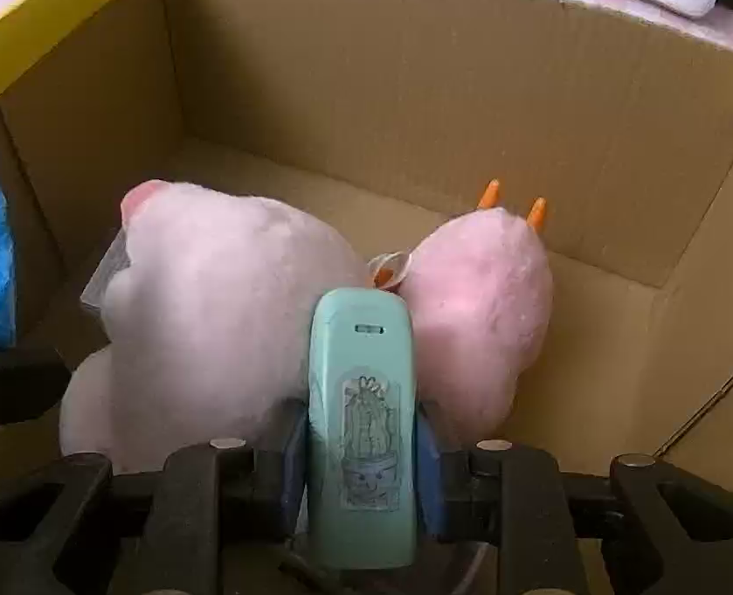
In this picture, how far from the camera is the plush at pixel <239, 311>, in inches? Looks like 6.2 in.
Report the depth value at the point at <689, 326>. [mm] Close to 200 mm.
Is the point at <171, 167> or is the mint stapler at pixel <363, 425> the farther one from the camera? It would be the point at <171, 167>.
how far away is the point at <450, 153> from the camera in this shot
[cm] It's roughly 25.2 cm from the lens.
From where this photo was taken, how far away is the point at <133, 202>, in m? Estimated at 0.184 m.
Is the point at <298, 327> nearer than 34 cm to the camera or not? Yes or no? yes
